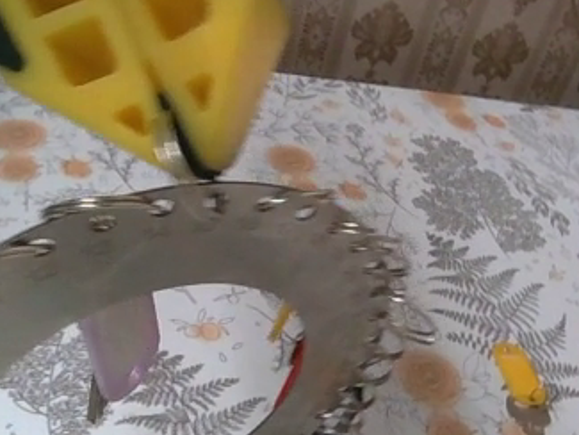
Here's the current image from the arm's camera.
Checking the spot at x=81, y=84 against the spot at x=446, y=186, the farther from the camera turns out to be the spot at x=446, y=186.
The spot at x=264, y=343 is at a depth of 39.7 centimetres.
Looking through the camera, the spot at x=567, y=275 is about 50.9 centimetres away.
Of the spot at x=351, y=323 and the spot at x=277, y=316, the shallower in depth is the spot at x=351, y=323.
